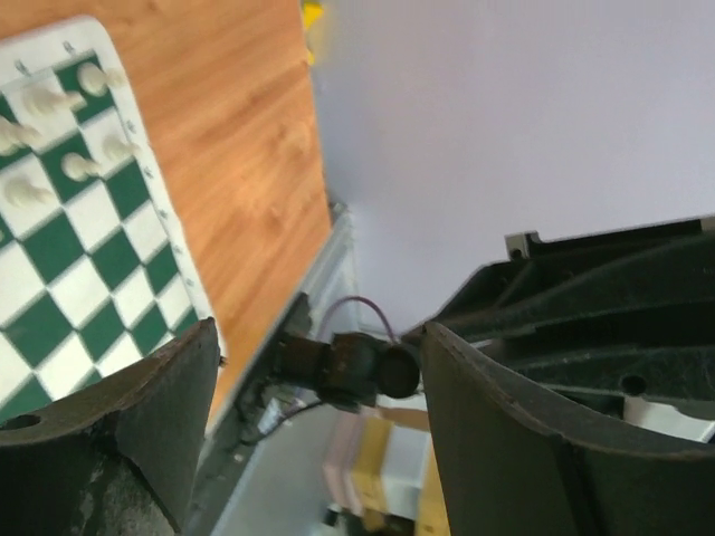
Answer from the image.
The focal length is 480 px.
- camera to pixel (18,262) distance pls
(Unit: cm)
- It's about 27.0cm away.
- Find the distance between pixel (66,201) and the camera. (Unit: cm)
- About 29.7cm from the camera.
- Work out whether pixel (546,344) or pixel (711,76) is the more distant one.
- Farther: pixel (711,76)
